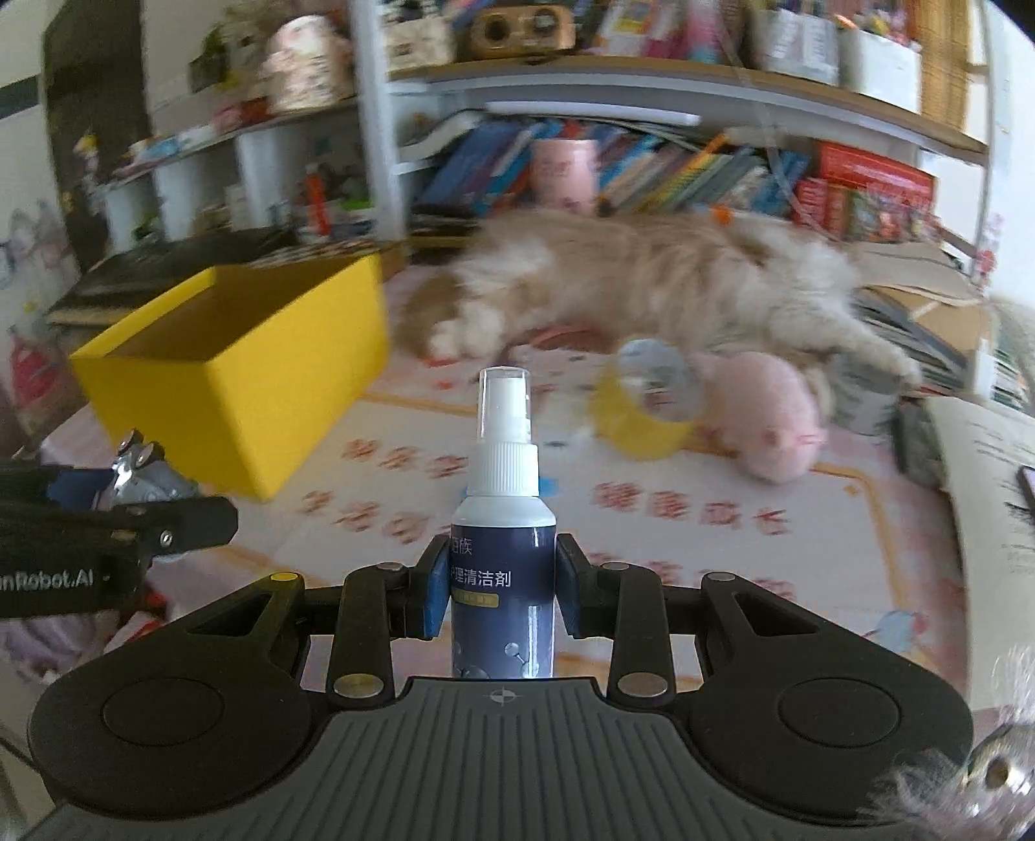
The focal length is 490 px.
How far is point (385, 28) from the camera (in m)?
0.533
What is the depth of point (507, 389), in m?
0.136
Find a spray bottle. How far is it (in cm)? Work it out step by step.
Position in the image: (504, 530)
Endpoints: (452, 522), (555, 524)
Size in pixels = sqrt((555 - 452)^2 + (524 - 522)^2) = 103 px
True size: about 2.7 cm
Depth = focal length * true size / size in pixels = 490 * 2.7 / 103 = 12.8 cm
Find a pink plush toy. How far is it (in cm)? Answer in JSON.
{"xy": [770, 414], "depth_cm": 28.5}
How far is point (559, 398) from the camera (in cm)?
36.6
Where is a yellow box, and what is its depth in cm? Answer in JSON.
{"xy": [259, 362], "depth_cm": 29.4}
